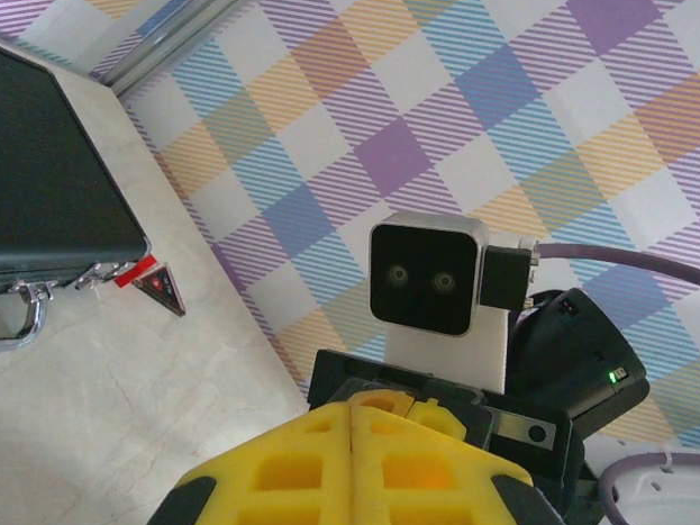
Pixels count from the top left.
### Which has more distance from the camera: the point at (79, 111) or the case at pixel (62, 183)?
the point at (79, 111)

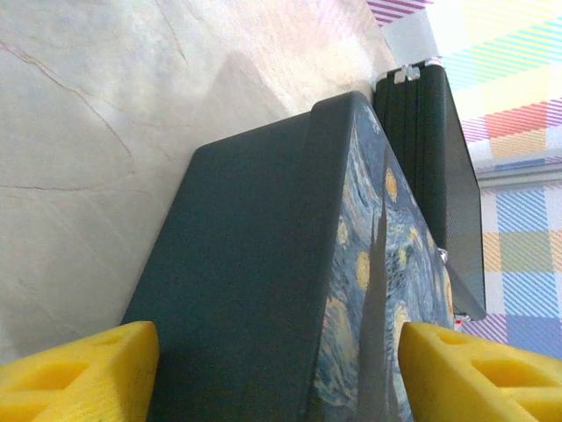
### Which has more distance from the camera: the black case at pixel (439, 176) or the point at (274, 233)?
the black case at pixel (439, 176)

